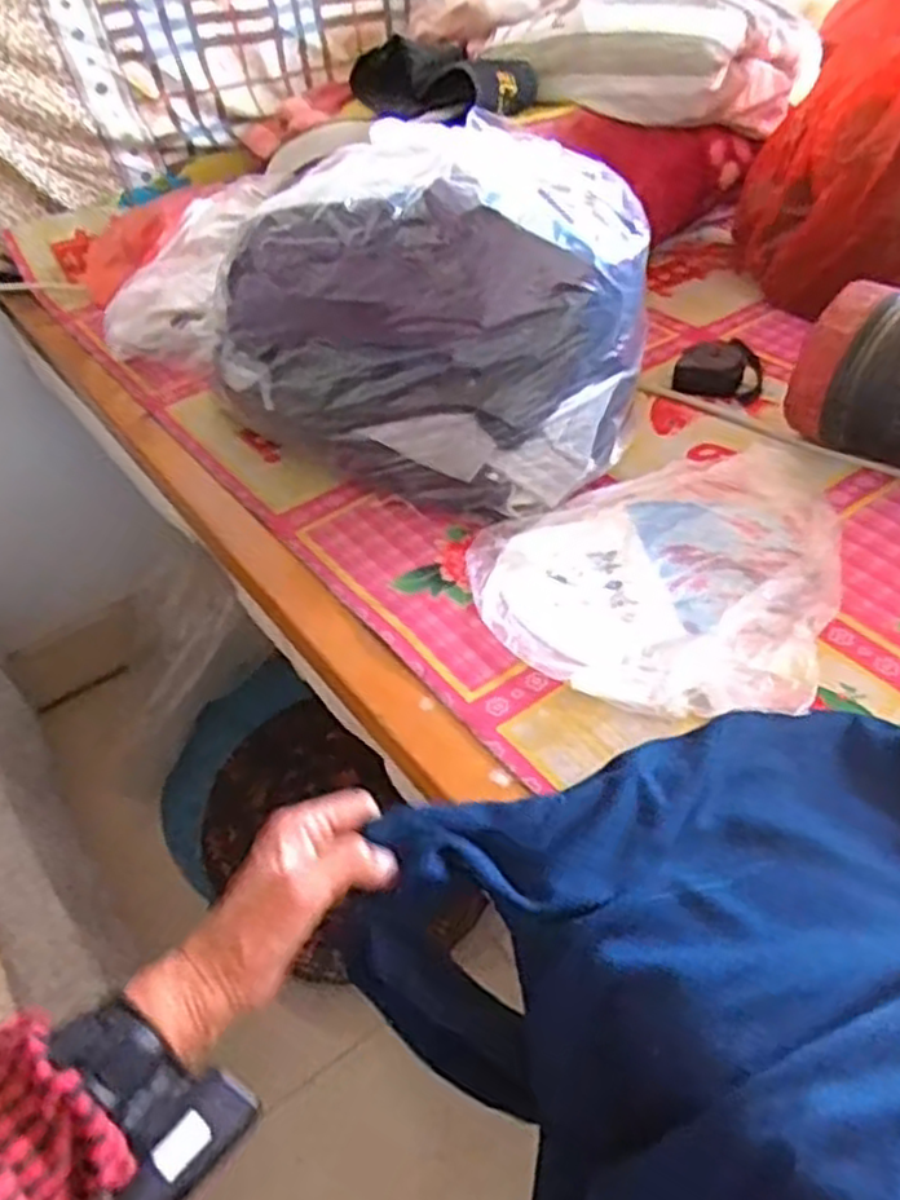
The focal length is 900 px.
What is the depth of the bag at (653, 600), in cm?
67.9
